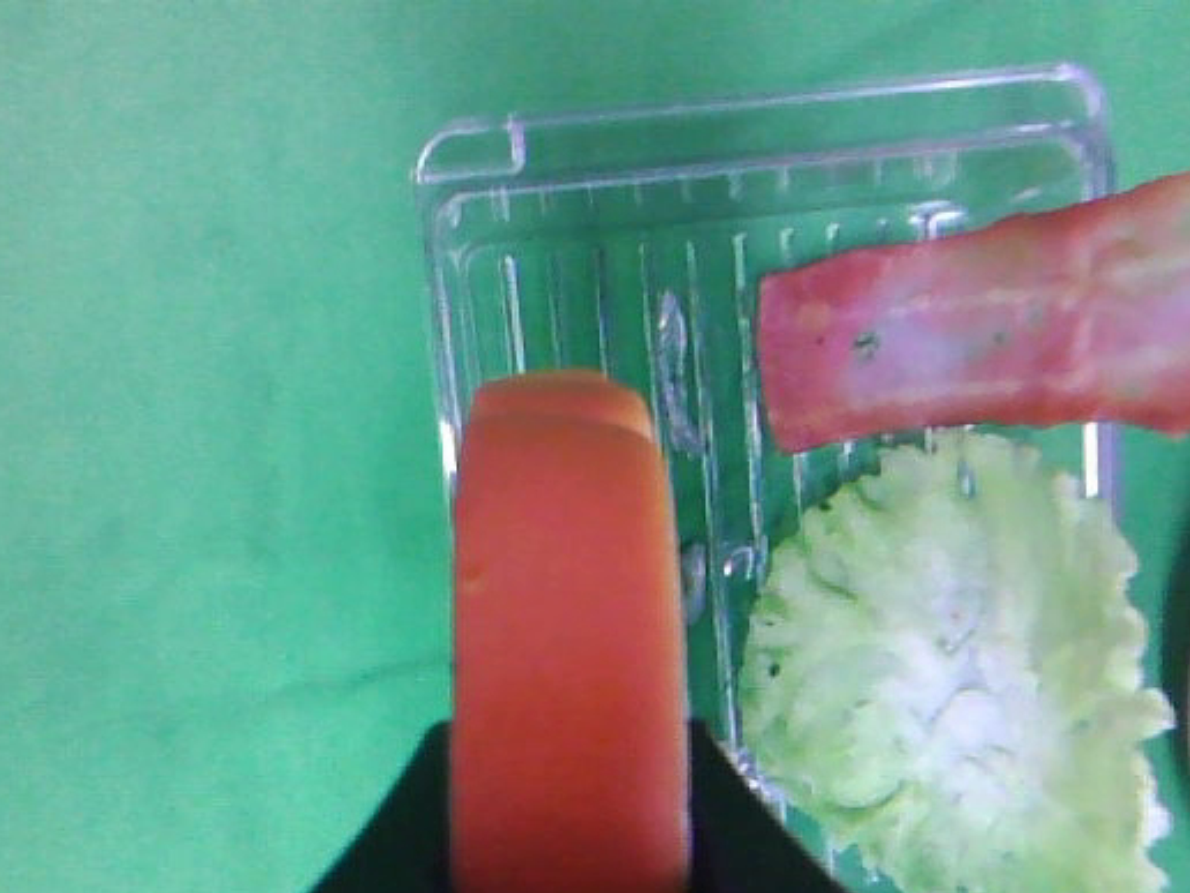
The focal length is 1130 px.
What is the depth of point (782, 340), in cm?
26.6
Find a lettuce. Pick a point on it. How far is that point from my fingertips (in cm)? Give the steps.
Where the fingertips would meet: at (557, 802), depth ~ 12.1 cm
Lettuce: at (949, 704), depth ~ 27.5 cm
Forward = object depth - fingertip depth = 27.5 - 12.1 = 15.4 cm
Right of the fingertips ~ 9.4 cm
Down from the fingertips ~ 1.7 cm
Straight-line distance = sqrt(forward**2 + right**2 + down**2) = sqrt(15.4**2 + 9.4**2 + 1.7**2) = 18.1 cm
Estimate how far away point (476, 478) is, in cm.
9.2
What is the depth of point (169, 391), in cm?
26.1
